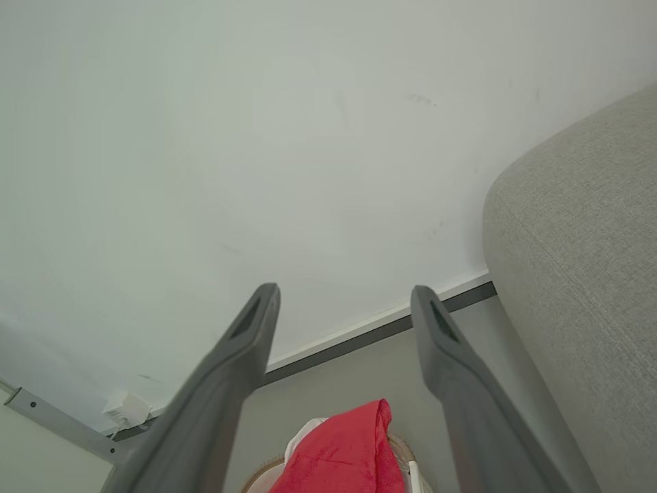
By my estimate, the seat at pixel 651,274 is 20.4 centimetres from the camera.
The Euclidean distance from the point at 44,441 to the seat at pixel 651,274 measures 112.3 centimetres.
Seen from the camera, the point at 192,441 lies at a depth of 6.1 centimetres.
The distance from the camera to the point at 287,289 comes out to 72.0 centimetres.
Depth-wise, of the point at 544,329 and the point at 374,135, the nearer is the point at 544,329.
Of the point at 114,31 and the point at 633,315, nearest the camera position is the point at 633,315.
Along the camera's viewing axis, the point at 44,441 is 74.8 centimetres out.
